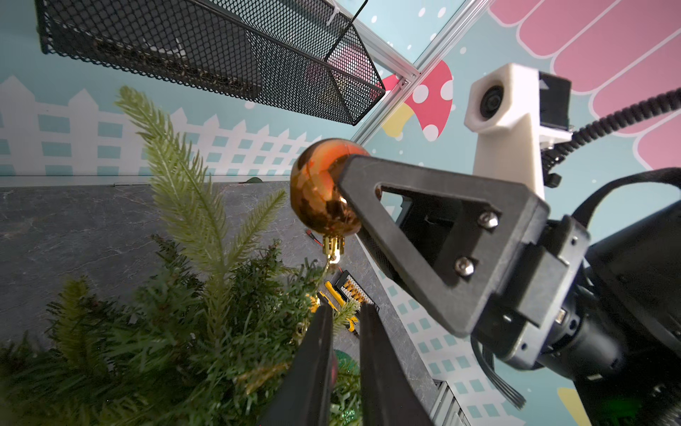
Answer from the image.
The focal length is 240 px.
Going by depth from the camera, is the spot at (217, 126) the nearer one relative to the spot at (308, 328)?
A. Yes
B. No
B. No
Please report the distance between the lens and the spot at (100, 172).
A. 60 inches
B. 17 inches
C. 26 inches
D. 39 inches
B. 17 inches
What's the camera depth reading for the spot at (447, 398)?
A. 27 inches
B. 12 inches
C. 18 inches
A. 27 inches
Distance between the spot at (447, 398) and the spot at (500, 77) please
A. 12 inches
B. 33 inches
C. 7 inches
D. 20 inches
B. 33 inches
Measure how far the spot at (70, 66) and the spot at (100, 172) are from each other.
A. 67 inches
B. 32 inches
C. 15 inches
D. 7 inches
D. 7 inches
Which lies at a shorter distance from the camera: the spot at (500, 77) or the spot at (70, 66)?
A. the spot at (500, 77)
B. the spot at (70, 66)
A. the spot at (500, 77)
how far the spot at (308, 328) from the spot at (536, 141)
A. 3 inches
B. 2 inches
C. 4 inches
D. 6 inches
D. 6 inches
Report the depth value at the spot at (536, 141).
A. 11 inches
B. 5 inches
B. 5 inches
